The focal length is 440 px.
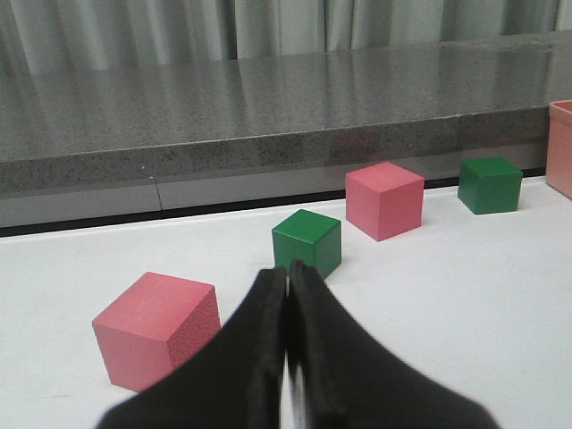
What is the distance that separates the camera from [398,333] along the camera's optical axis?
1.148 ft

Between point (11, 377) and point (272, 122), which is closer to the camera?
point (11, 377)

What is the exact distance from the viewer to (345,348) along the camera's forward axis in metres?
0.073

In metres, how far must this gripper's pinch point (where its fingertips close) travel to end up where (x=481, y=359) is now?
0.264

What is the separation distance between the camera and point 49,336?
1.233 feet

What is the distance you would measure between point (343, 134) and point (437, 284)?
0.674 ft

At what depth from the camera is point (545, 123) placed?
0.543 m

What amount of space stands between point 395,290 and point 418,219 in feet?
0.373

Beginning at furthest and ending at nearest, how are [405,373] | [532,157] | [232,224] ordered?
[532,157], [232,224], [405,373]

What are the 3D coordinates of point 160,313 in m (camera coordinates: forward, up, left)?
(0.304, -0.080, 0.086)

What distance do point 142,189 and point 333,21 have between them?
70.0 cm

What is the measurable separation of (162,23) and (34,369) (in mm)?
834

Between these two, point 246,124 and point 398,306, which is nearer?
point 398,306

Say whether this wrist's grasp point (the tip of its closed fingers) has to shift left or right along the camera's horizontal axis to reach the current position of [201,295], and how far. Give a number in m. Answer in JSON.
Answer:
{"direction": "left", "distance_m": 0.061}

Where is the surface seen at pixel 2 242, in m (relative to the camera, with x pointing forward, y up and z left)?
(0.523, -0.054, 0.334)

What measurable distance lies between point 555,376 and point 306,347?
1.002ft

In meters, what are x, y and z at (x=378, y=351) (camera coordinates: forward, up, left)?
(0.072, -0.025, -0.015)

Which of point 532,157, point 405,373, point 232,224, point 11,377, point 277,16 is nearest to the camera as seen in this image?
point 405,373

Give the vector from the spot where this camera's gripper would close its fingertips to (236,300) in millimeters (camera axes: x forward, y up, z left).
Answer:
(283, -61, 45)

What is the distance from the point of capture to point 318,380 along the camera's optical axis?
6.3 cm

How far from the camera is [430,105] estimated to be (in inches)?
22.60

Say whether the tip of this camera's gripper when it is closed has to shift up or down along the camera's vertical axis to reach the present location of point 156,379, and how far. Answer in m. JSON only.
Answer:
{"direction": "down", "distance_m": 0.090}

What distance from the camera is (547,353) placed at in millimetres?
323

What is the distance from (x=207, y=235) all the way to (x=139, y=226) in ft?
0.304

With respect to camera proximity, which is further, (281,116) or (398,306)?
(281,116)

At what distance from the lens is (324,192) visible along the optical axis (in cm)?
56.7

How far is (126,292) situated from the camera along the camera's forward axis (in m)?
0.325
